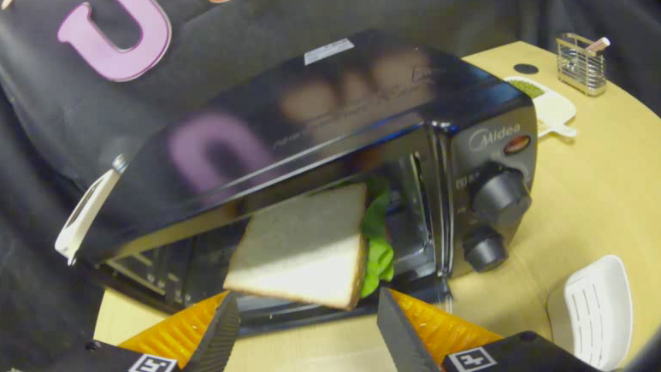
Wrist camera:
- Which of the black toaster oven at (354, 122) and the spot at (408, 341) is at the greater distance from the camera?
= black toaster oven at (354, 122)
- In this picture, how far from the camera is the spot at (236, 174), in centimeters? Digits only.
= 12.6
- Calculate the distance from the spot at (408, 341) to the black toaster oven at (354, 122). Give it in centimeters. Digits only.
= 10.6
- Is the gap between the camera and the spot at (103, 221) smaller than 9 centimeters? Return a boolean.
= false
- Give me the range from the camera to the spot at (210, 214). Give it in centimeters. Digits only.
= 11.7
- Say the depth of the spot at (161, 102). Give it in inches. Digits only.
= 21.2
